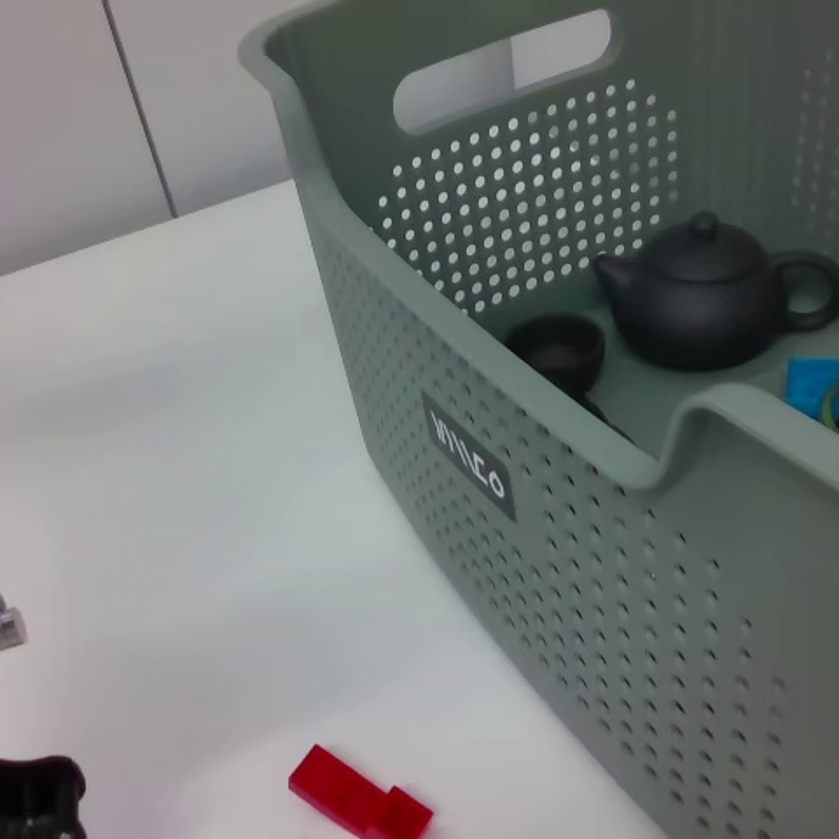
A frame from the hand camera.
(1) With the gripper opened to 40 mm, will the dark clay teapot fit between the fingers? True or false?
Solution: false
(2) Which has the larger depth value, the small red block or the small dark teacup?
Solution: small dark teacup
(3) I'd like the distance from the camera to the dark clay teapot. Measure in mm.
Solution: 484
